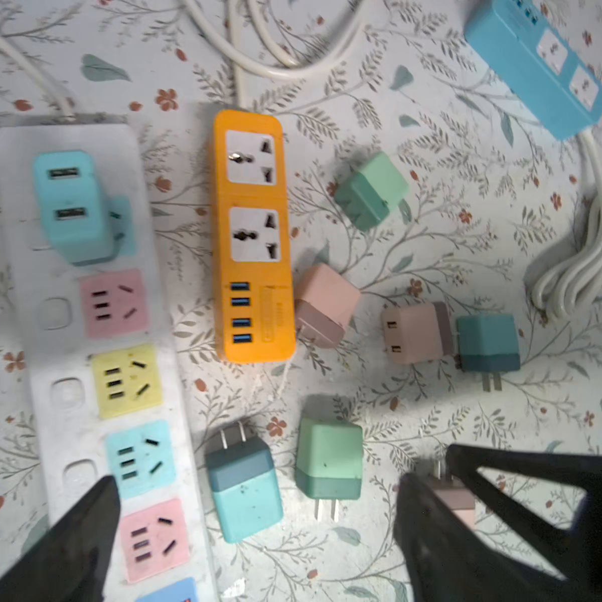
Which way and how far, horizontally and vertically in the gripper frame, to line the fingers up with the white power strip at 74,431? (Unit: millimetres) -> Move the gripper 98 mm left and 54 mm down.
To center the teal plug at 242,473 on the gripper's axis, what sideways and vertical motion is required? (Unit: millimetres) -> In the gripper's frame, pointing the fingers straight at the teal plug at 242,473 calls for a shift of 9 mm left and 95 mm down.
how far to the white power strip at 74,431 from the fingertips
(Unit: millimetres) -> Something like 132 mm.
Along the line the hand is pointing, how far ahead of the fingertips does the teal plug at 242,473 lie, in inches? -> 3.1 in forward.
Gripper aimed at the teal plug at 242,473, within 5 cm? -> no
